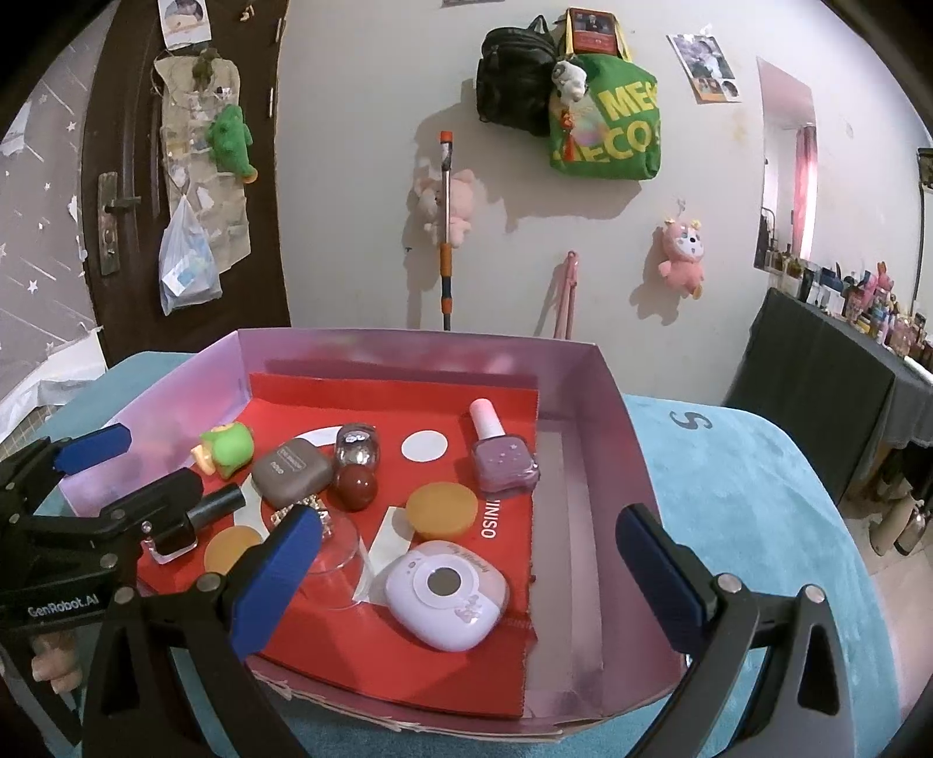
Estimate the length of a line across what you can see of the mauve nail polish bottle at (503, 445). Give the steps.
True size ≈ 3.2 cm
Edges: (472, 452), (524, 441)
Size in pixels = √((524 − 472)² + (452 − 441)²) = 53 px
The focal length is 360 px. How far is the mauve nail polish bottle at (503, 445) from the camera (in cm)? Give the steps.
Depth = focal length × true size / size in pixels = 360 × 3.2 / 53 = 21.7 cm
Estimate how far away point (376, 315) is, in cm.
124.5
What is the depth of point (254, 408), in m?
0.282
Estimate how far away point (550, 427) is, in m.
0.266
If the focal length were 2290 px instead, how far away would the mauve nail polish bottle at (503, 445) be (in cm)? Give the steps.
Depth = focal length × true size / size in pixels = 2290 × 3.2 / 53 = 138.3 cm
